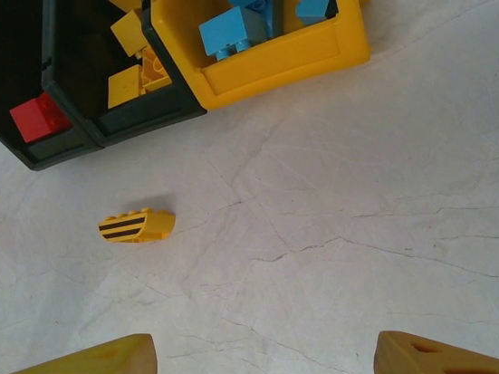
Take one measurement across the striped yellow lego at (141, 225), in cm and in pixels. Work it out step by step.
Actual size ≈ 6.8 cm
Endpoints: (98, 225), (174, 225)
Apparent size = 174 - 98 = 76 px
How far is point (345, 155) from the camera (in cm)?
23.3
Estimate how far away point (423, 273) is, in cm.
20.3
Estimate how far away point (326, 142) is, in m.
0.24
